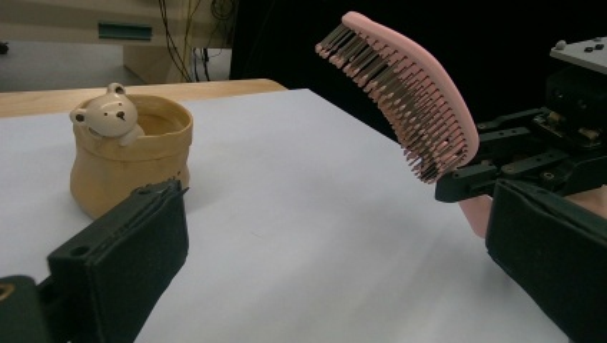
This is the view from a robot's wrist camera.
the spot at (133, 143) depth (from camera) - 8.0 in
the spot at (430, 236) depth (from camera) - 13.7 in
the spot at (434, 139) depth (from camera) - 7.1 in
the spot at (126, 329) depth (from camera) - 2.5 in
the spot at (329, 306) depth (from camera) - 9.2 in
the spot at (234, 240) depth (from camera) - 10.1 in
